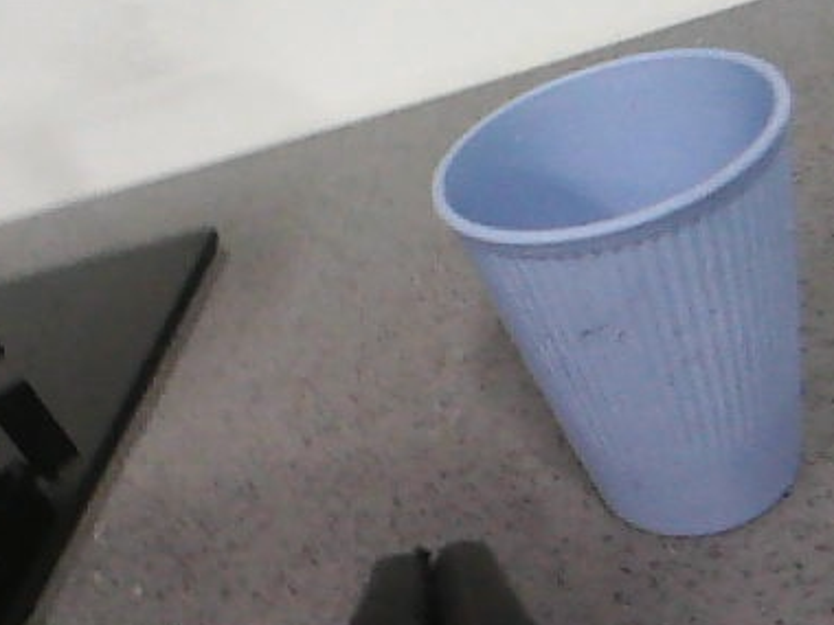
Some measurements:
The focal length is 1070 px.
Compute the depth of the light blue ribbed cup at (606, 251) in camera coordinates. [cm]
21.4 centimetres
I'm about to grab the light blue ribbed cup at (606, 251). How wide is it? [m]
0.068 metres
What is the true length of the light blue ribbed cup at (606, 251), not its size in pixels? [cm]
11.8 centimetres
